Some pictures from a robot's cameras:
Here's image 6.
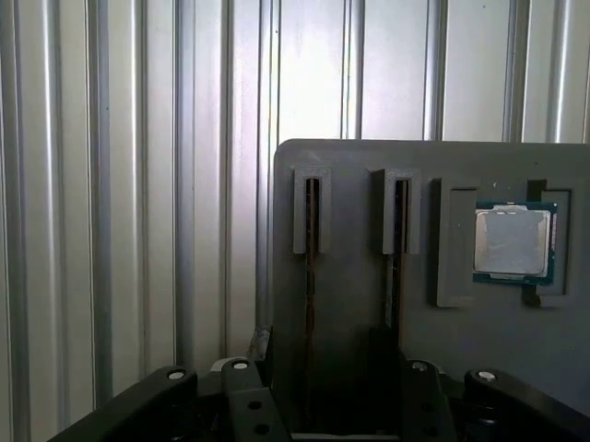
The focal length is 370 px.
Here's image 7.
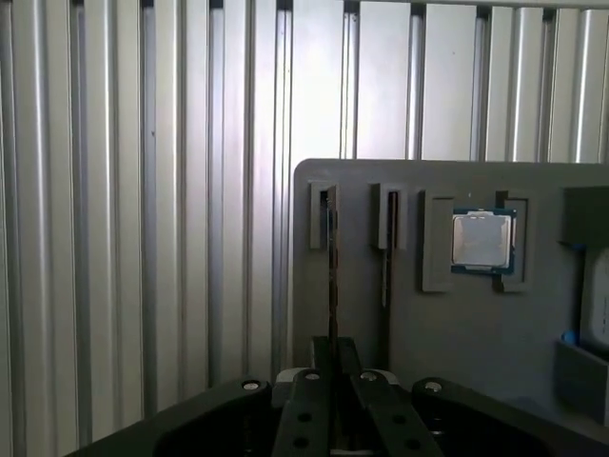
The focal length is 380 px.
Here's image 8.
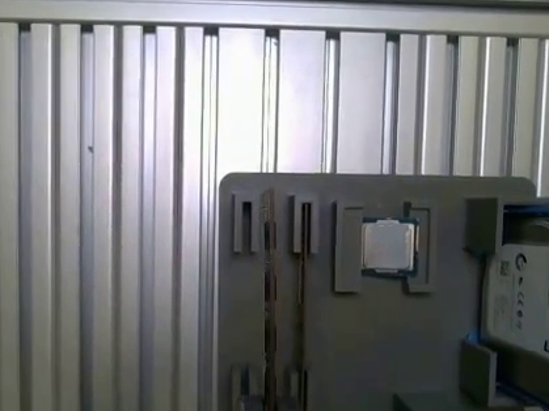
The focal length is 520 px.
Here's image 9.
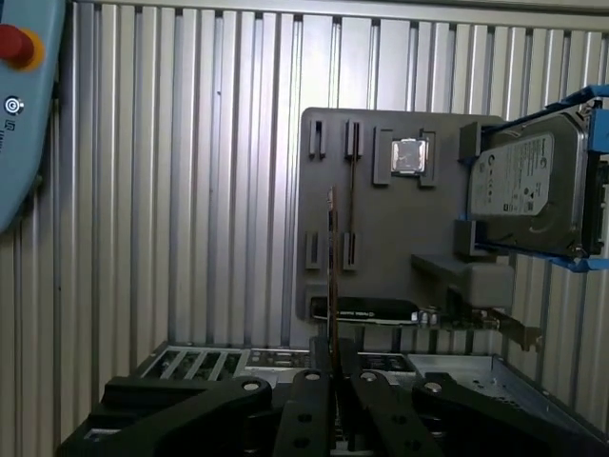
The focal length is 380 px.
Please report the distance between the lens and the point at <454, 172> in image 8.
About 35.1 cm
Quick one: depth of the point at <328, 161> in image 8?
About 34.3 cm
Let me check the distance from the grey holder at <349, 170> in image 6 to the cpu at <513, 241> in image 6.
About 8.0 cm
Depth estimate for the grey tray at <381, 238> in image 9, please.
About 38.1 cm
